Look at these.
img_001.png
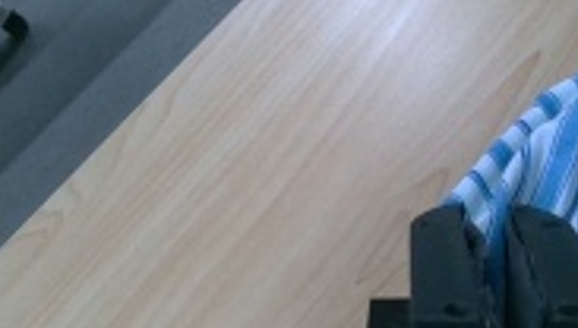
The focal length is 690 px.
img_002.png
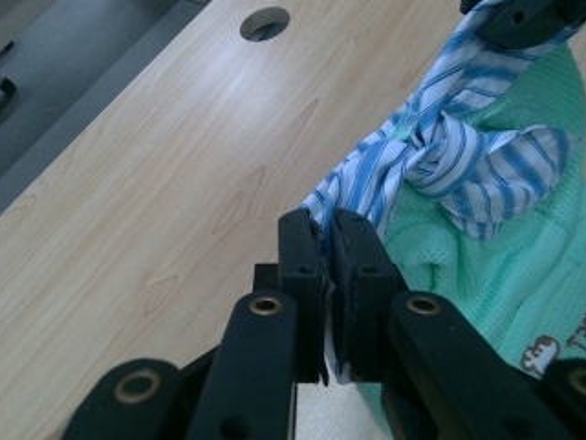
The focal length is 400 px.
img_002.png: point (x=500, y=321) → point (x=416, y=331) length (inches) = 6
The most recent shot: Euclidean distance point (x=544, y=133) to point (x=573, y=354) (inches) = 5
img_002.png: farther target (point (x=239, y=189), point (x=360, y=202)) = point (x=239, y=189)
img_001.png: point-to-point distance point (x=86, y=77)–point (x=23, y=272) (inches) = 45
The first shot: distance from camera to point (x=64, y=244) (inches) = 14
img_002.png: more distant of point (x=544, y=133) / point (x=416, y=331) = point (x=544, y=133)
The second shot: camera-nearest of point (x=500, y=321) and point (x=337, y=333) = point (x=337, y=333)
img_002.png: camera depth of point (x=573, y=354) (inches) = 8
